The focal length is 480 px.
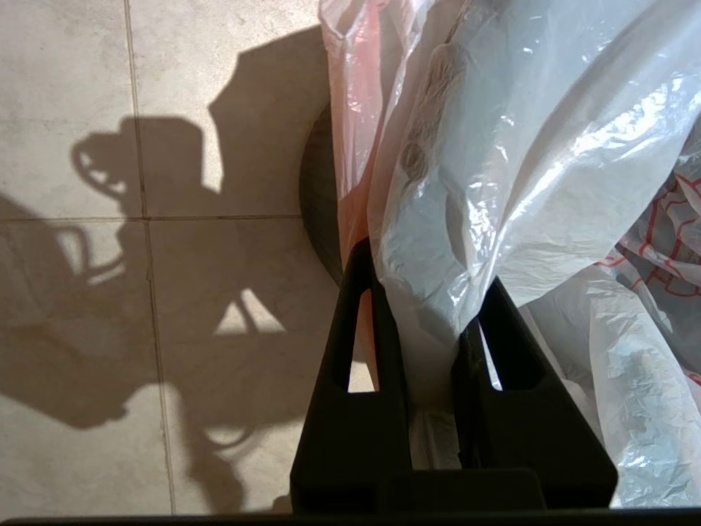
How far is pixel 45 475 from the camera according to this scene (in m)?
0.38

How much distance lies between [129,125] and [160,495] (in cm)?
30.0

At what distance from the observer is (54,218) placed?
34.0cm

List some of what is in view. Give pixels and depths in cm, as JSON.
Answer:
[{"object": "bin", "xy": [319, 198], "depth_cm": 36.6}]

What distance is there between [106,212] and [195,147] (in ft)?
0.26

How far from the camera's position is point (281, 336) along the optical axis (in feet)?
1.30

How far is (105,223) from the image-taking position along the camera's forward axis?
13.70 inches

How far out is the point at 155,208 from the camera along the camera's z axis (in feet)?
1.16

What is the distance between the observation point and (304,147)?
0.37m

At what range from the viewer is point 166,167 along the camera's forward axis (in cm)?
34.9

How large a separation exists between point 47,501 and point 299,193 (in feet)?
1.04

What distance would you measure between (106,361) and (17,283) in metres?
0.08

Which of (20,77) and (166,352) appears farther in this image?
(166,352)

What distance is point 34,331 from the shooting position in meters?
0.35

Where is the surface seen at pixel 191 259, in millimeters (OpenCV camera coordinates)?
(-120, -2, 367)

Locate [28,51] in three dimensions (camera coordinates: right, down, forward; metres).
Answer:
(-0.209, -0.137, 0.317)
